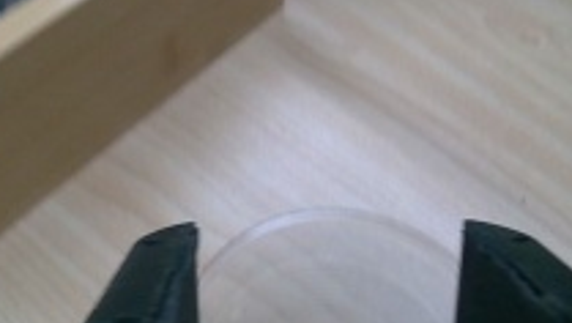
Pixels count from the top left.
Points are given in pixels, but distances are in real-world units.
The spot at pixel (x=176, y=143) lies at a distance from the spot at pixel (x=540, y=195) of about 15.4 cm.
The camera sees the spot at pixel (x=176, y=143) at a depth of 25.2 cm.
Measured in 3D, the distance from the spot at pixel (x=206, y=94) to the spot at pixel (x=17, y=184) is 8.9 cm.
Seen from the camera, the spot at pixel (x=329, y=97) lies at a depth of 26.9 cm.
Along the camera's viewing axis, the spot at pixel (x=17, y=184) is 21.8 cm out.
Ranking the spot at pixel (x=491, y=1) and the spot at pixel (x=195, y=4) by depth, the farther comes out as the spot at pixel (x=491, y=1).
The spot at pixel (x=329, y=97) and the spot at pixel (x=195, y=4) are 7.0 cm apart.
